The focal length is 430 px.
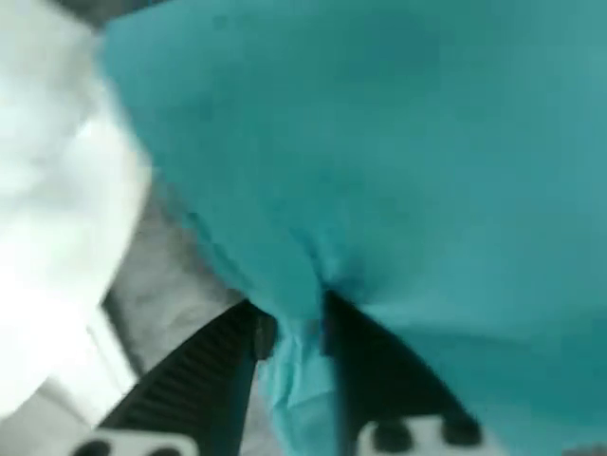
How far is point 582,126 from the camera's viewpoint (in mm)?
102

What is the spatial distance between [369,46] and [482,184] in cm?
4.4

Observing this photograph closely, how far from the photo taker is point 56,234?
0.303 feet

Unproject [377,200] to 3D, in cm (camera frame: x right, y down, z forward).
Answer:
(1.9, -0.7, 10.6)

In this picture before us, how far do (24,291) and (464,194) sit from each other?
105mm

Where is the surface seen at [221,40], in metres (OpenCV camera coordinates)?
(-0.017, -0.039, 0.088)

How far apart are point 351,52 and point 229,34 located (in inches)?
1.02

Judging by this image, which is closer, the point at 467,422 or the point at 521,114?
the point at 467,422

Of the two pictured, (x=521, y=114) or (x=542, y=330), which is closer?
(x=521, y=114)

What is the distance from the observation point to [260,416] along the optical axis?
0.131 metres

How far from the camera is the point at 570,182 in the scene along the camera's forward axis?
0.109 metres

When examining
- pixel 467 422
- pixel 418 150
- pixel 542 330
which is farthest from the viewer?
pixel 542 330

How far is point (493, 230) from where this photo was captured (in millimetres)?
110

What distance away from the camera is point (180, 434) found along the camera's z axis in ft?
0.259

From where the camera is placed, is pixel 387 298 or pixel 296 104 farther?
pixel 387 298

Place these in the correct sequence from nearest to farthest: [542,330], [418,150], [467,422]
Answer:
[467,422] → [418,150] → [542,330]

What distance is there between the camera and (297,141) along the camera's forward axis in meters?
0.098

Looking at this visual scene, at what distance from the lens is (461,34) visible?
0.299ft

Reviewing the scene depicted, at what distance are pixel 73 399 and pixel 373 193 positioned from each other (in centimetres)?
10.1

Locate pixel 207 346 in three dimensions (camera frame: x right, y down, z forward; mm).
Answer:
(-23, 28, 103)

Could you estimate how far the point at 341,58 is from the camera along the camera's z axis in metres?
0.092

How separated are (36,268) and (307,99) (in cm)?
7.0

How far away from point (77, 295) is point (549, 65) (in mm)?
120
